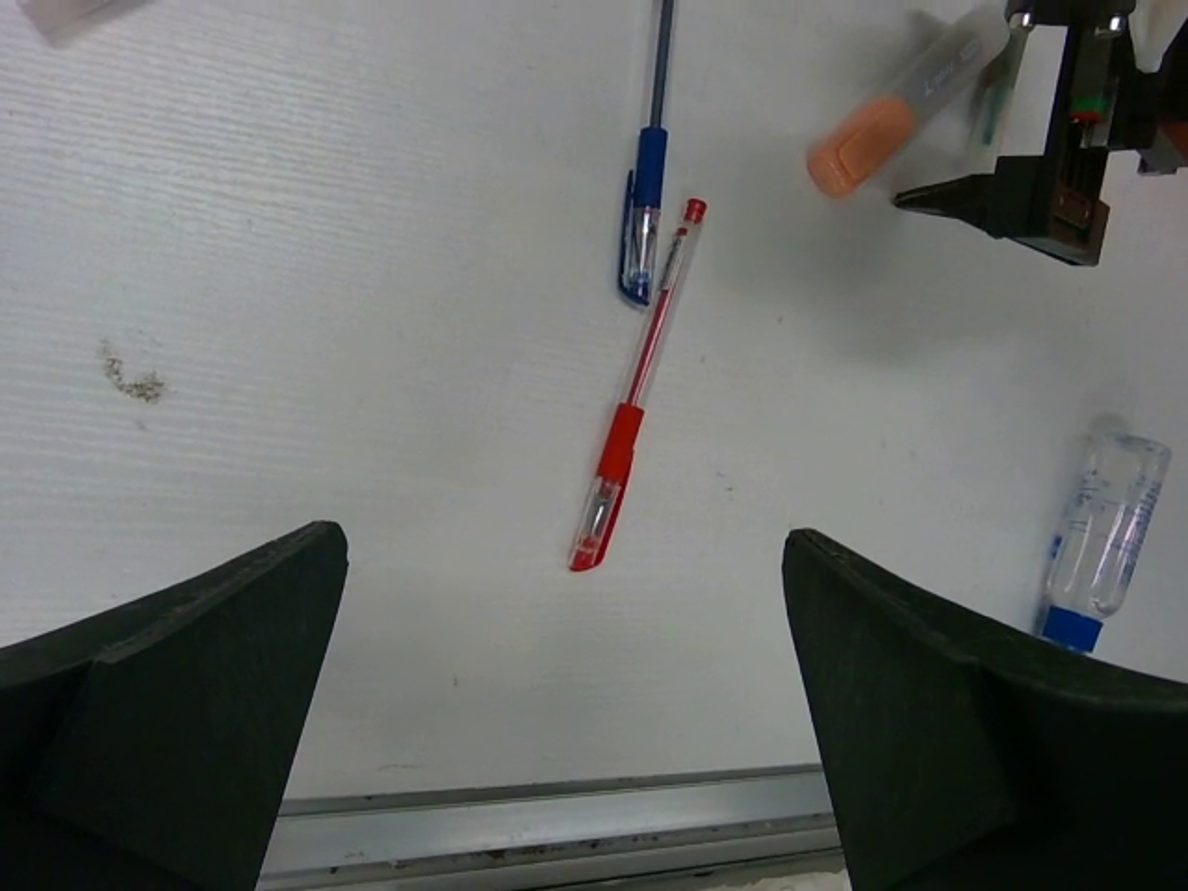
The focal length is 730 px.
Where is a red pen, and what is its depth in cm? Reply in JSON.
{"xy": [607, 490], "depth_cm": 27.5}
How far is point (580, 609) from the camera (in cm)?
28.1
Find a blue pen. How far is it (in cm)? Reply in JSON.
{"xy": [645, 180], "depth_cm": 26.8}
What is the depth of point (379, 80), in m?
0.241
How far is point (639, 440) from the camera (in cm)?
28.3
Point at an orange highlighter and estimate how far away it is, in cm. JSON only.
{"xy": [884, 125], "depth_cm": 29.8}
